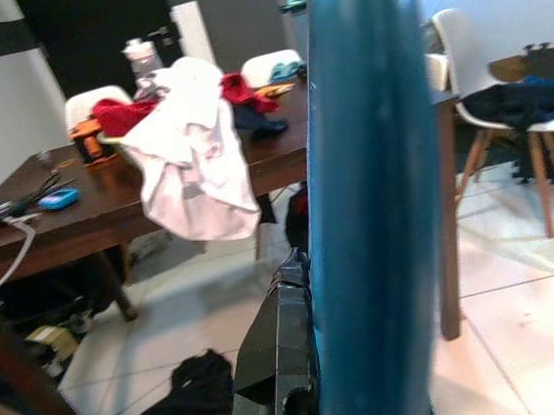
[request] When you look at this picture and think about how far things are from the camera, which would you say is nearer, point (352, 287) or point (266, 120)?
[reply] point (352, 287)
[request] Quick one: depth of point (79, 163)?
[reply] 105.8 cm
[request] Tell which is farther away: point (322, 341) or point (524, 398).
[reply] point (524, 398)
